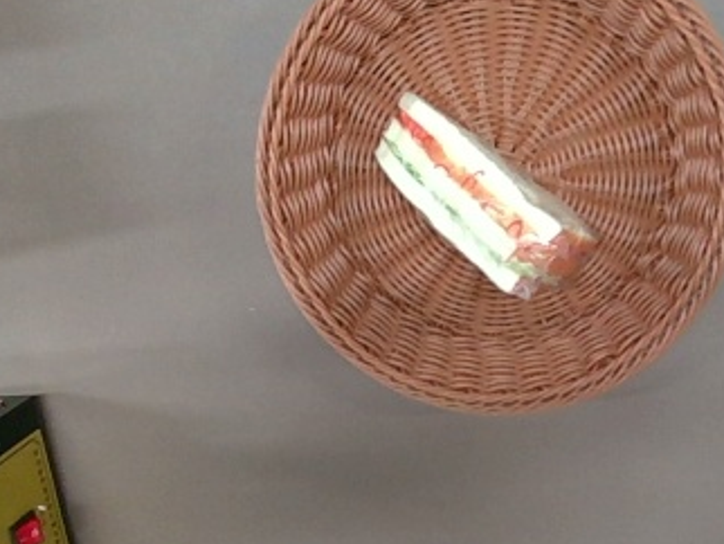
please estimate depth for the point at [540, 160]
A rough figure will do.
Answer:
Around 0.56 meters
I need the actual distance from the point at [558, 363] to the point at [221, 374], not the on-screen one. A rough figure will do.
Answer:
Around 0.24 meters
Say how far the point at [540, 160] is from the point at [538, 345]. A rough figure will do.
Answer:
Around 0.12 meters
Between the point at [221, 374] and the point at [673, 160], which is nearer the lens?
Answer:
The point at [673, 160]
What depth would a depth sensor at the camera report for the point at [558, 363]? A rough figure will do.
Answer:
Around 0.56 meters
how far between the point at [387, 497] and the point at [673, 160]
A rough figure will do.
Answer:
Around 0.31 meters
